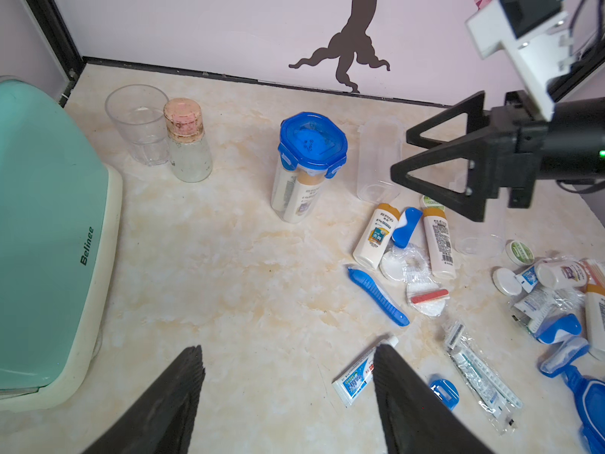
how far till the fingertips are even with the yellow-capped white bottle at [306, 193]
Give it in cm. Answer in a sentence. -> In the gripper's forward direction, the gap from the tips to the yellow-capped white bottle at [306, 193] measures 25.6 centimetres.
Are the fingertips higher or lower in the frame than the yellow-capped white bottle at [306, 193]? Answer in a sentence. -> In the frame, the fingertips appear lower than the yellow-capped white bottle at [306, 193].
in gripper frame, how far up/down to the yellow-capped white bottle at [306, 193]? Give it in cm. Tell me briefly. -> Go 3.8 centimetres down.
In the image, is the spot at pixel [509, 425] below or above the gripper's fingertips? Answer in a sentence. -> In the image, the spot at pixel [509, 425] is below the gripper's fingertips.
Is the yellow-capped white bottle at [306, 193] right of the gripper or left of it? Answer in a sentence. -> To reach the yellow-capped white bottle at [306, 193], the hand has to go right.
